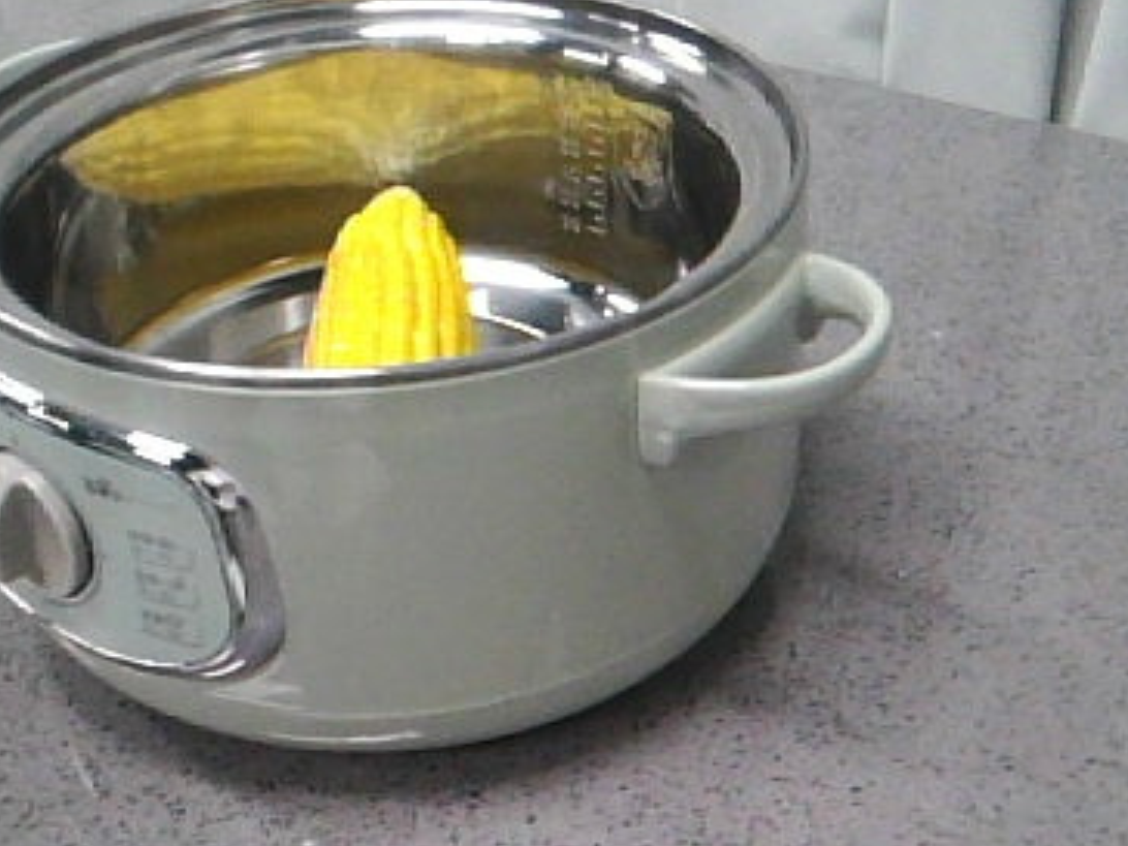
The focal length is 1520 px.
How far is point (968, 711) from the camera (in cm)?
43.4
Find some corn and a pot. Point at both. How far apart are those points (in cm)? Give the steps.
Corn: pixel (395, 289), depth ~ 43.7 cm
Pot: pixel (435, 553), depth ~ 35.7 cm
Difference across the image ~ 8.0 cm
Depth difference = 43.7 - 35.7 = 8.0 cm
Total distance = sqrt(difference across the image**2 + depth difference**2) = sqrt(8.0**2 + 8.0**2) = 11.3 cm
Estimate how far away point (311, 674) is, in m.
0.38
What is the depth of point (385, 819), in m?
0.41
